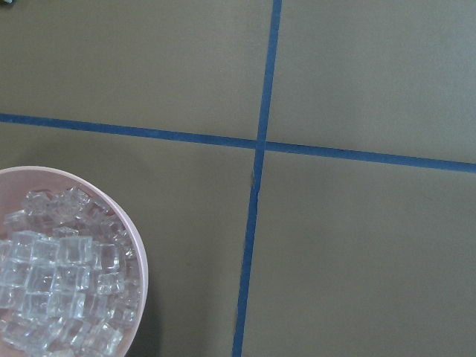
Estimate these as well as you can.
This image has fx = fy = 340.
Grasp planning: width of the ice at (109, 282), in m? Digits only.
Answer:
0.025
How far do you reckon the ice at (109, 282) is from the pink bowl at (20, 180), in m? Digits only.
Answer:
0.124
